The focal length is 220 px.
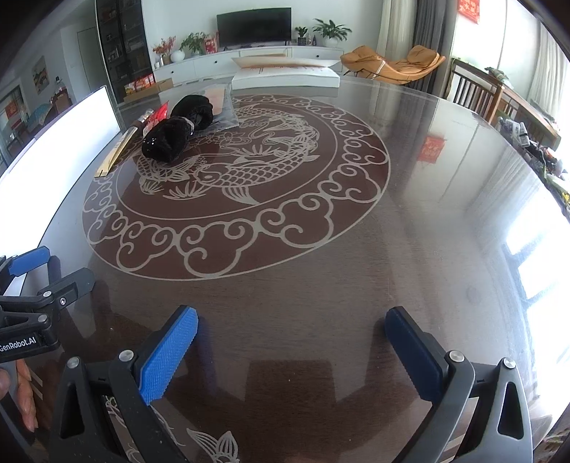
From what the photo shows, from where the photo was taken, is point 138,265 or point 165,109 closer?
point 138,265

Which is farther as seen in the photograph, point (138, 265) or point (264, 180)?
point (264, 180)

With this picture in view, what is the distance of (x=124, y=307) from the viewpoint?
0.11m

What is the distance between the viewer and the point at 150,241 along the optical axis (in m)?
0.14

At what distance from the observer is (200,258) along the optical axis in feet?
0.45

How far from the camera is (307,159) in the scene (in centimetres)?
19.8

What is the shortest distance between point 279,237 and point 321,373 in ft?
0.28

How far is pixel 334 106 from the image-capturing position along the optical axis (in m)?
0.29

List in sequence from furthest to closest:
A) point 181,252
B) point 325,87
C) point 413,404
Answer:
point 325,87
point 181,252
point 413,404

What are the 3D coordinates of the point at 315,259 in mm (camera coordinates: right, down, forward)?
(18, 17, 134)

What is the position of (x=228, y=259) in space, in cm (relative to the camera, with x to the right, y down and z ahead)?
(-3.5, 1.7, 13.5)

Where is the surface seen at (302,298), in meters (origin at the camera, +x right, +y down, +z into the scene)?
(0.009, 0.037, 0.119)

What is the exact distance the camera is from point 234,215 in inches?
6.19

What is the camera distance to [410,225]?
149mm

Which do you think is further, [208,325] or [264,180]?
[264,180]

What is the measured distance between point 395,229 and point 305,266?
7.3 cm

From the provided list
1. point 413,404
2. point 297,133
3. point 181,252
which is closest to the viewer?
point 413,404

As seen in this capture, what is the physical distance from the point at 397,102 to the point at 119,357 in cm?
48.3

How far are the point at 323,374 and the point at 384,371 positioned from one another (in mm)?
33

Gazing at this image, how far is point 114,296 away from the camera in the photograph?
117mm

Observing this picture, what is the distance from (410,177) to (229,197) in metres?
0.17

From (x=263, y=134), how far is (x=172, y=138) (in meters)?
0.10

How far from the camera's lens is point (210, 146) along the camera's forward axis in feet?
0.73
